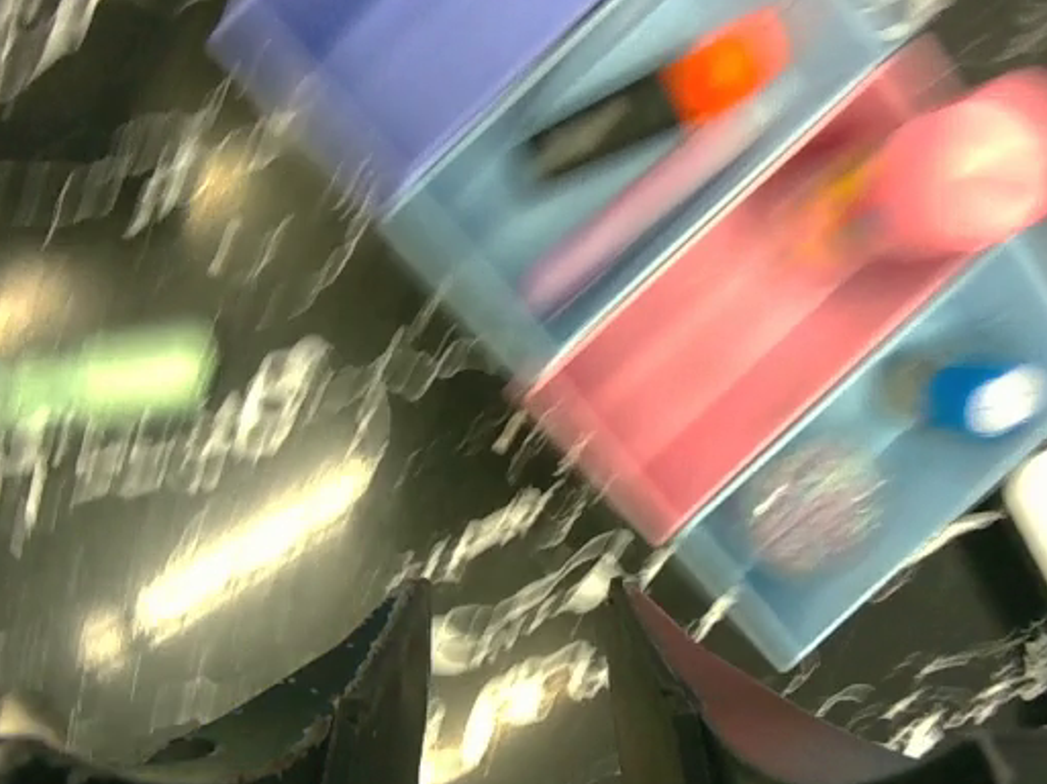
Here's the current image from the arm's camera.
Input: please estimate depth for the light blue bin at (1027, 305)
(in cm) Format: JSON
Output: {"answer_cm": 30.8}
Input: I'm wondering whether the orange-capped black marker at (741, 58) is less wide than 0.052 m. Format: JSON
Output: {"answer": true}
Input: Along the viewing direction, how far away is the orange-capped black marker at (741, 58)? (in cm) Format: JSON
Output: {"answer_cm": 31.5}
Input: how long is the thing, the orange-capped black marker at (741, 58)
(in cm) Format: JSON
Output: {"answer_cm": 10.8}
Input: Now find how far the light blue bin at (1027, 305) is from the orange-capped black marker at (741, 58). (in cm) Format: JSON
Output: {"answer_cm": 14.8}
